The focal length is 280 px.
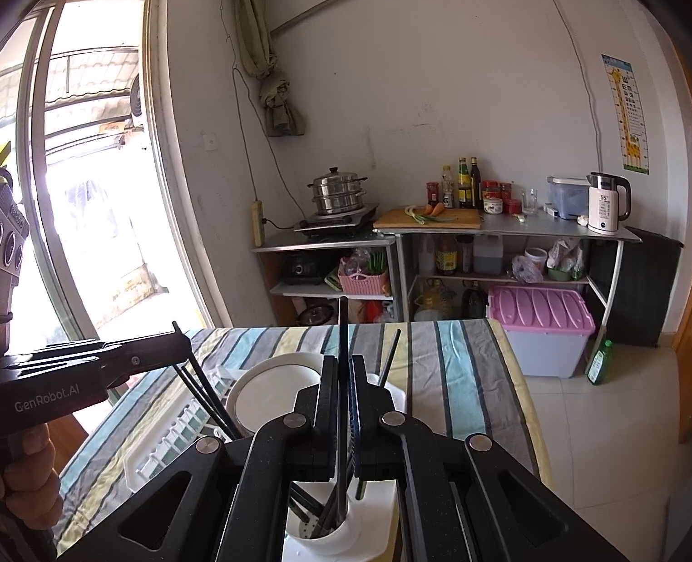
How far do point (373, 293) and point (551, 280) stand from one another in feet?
2.979

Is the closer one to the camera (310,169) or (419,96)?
(419,96)

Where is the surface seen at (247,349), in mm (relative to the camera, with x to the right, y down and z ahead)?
(-200, 137, 531)

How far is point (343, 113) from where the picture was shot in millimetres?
1366

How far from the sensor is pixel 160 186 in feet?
3.317

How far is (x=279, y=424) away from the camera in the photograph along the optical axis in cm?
7.2

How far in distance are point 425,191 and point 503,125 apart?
1.875 ft

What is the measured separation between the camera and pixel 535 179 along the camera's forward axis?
3.643ft

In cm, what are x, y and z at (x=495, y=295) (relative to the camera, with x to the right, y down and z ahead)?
(73.0, 6.5, 123.1)

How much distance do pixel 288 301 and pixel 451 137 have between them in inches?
50.34

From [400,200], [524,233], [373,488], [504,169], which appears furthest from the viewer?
[400,200]

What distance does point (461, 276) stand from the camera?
134.0 centimetres

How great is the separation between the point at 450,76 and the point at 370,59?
0.442 m

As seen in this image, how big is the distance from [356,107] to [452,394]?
4.877 feet

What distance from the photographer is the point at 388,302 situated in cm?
142.9

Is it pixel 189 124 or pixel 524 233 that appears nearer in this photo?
pixel 524 233

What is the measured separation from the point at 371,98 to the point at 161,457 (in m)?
1.644

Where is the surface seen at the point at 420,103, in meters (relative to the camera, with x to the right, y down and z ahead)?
(0.388, -0.920, 1.200)

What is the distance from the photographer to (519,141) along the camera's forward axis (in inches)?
42.20

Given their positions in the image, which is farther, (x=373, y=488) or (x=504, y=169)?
(x=504, y=169)

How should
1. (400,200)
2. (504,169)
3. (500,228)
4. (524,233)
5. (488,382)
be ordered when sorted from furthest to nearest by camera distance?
(400,200) > (504,169) > (500,228) > (524,233) > (488,382)

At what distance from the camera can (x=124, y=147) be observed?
207.6 centimetres

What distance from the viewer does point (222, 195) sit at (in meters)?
1.175
